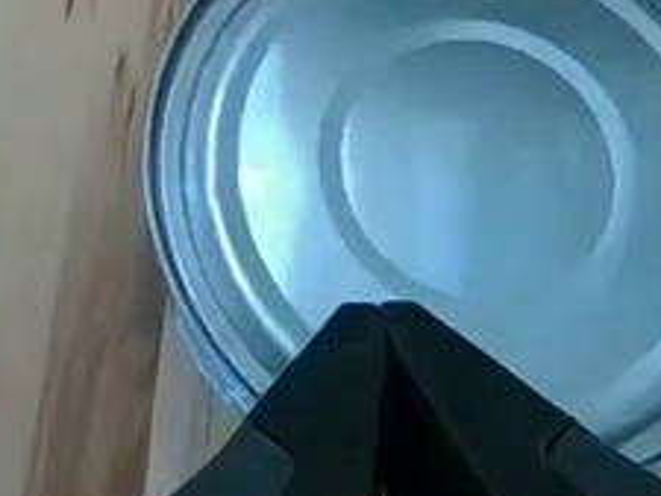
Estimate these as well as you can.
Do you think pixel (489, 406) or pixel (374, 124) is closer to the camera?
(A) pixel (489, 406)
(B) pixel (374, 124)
A
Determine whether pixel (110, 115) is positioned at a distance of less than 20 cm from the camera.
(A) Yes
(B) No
A
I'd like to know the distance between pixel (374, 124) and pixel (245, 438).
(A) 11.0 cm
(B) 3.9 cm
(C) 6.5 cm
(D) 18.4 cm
C
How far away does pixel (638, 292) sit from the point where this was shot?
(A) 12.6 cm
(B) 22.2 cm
A
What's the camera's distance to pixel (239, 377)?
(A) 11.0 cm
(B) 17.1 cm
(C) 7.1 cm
A
